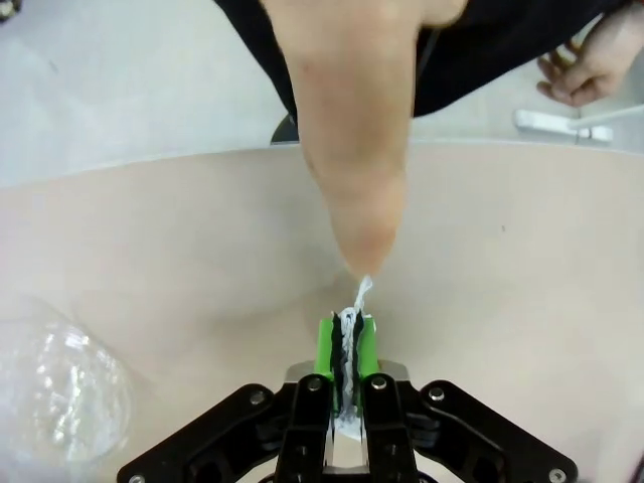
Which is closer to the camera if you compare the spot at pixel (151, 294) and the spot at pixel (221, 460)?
the spot at pixel (221, 460)
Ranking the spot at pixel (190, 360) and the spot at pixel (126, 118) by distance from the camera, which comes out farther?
the spot at pixel (126, 118)
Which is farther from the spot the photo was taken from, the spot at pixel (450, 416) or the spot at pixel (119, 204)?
the spot at pixel (119, 204)
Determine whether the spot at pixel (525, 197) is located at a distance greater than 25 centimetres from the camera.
nope
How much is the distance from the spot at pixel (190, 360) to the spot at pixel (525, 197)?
20.0 centimetres
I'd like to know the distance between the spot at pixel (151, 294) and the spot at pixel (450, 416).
15.0 centimetres
